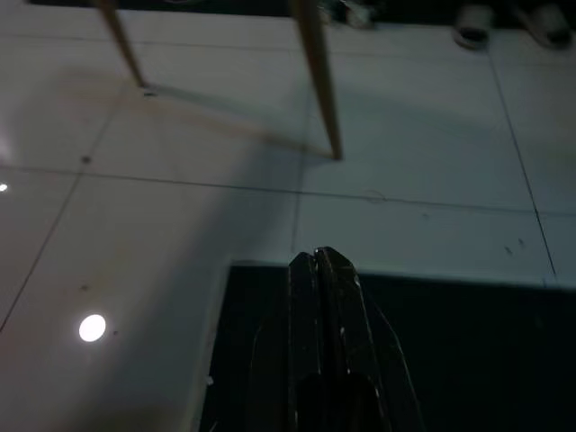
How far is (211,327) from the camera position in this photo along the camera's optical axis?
76.4 centimetres

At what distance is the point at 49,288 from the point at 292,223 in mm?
561

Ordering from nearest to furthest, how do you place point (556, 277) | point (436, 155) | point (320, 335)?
point (320, 335), point (556, 277), point (436, 155)

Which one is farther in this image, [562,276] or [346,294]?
[562,276]

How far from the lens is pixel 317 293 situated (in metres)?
0.083

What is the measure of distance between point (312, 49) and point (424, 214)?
1.466 feet

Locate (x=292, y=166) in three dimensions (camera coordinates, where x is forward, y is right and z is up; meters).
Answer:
(0.950, 0.002, 0.129)

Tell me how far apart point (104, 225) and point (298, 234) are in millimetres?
468

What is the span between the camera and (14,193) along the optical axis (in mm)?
933

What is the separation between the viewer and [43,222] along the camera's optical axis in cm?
89.1

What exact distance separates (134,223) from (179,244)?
129mm

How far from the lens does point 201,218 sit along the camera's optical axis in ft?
2.925

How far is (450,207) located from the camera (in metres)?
0.870

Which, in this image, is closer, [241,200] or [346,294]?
[346,294]

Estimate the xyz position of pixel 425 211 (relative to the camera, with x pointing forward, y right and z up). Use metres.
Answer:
(0.866, 0.312, 0.012)

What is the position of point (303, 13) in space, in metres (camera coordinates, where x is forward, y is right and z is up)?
(0.617, 0.019, 0.340)

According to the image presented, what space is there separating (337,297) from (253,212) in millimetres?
821

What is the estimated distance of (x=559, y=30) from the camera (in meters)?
1.126

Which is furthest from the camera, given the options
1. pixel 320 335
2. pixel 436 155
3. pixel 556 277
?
pixel 436 155

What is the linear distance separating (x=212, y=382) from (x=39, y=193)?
66.1cm

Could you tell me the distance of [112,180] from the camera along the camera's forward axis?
3.123ft

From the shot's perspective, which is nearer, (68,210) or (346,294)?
(346,294)

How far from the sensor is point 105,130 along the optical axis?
1.045 meters
